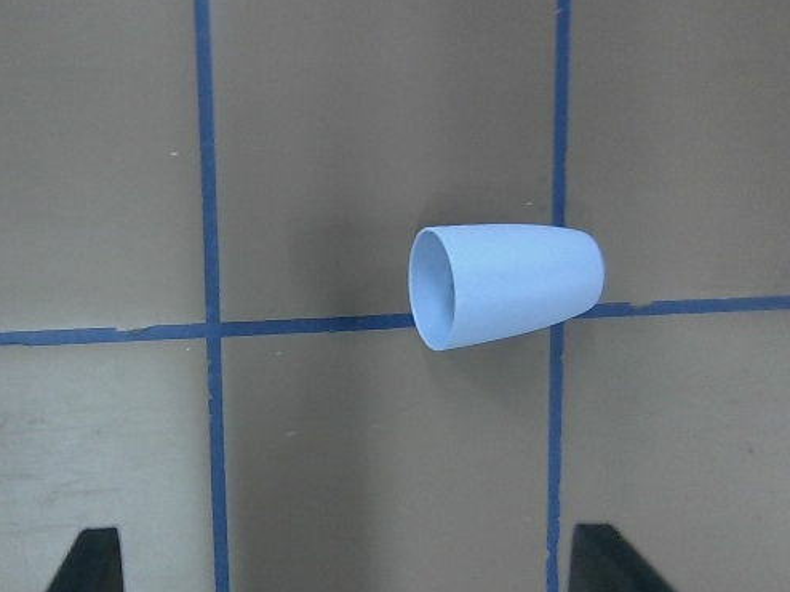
Prompt: How wide is the cup near (486,282) where the fingers would close on it?
Response: around 0.07 metres

Prompt: how long is the thing, the cup near (486,282)
Response: around 0.12 metres

